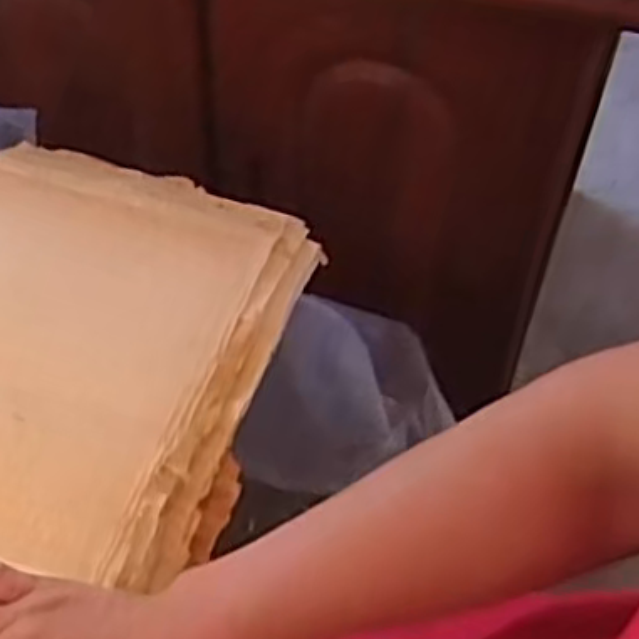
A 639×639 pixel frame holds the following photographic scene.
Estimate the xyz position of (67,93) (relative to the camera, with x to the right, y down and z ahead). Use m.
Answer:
(-0.255, -0.230, 0.999)

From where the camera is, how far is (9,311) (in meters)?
0.688

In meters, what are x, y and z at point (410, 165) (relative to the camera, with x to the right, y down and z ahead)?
(0.080, -0.141, 0.934)

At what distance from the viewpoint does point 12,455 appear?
0.615 metres

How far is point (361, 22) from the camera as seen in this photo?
803 mm

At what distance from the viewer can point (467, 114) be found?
0.857 metres

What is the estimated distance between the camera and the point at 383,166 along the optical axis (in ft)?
3.108

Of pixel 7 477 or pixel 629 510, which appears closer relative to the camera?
pixel 629 510

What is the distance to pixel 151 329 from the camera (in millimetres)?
699

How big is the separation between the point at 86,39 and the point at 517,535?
2.150 feet

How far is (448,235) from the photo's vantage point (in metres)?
0.983

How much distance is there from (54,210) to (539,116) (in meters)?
0.389

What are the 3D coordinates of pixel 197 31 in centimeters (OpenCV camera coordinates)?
(-10.6, -25.3, 86.9)

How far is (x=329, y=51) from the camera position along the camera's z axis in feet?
2.770

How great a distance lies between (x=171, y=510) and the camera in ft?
2.047

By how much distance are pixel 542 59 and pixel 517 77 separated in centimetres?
3.1

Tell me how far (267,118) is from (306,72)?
8.0 cm

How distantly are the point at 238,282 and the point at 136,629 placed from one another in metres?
0.295

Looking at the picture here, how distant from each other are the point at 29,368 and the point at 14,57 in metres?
0.450
